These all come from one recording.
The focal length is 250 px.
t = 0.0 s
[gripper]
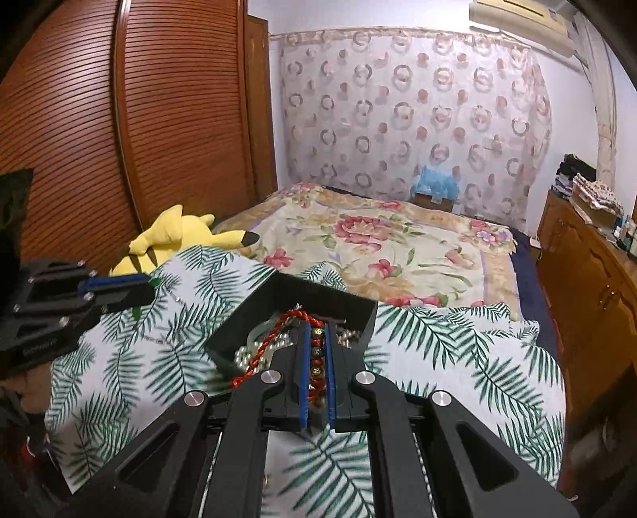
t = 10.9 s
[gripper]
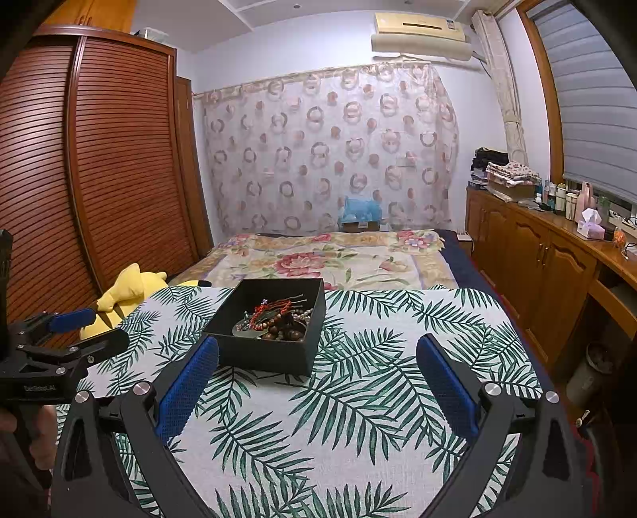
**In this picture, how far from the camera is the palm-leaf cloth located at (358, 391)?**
It's about 23 cm away.

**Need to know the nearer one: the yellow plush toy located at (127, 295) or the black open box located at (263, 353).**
That's the black open box.

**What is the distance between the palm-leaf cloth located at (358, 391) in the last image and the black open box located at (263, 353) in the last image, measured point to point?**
Roughly 11 cm.

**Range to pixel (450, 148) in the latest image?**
Around 169 cm.

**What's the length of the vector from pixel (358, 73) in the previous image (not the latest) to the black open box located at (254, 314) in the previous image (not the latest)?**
approx 206 cm

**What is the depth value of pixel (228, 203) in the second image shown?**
225 cm or so.

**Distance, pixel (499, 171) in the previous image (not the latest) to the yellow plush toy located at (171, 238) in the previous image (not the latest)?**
My estimate is 208 cm.

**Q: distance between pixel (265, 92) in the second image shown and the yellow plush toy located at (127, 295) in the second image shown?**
Roughly 201 cm in a straight line.

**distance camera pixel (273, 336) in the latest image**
29 cm.

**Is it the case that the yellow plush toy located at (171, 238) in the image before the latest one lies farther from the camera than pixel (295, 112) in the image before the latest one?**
no

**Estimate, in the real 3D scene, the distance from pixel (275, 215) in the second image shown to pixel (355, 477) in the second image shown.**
Around 224 cm, point to point.

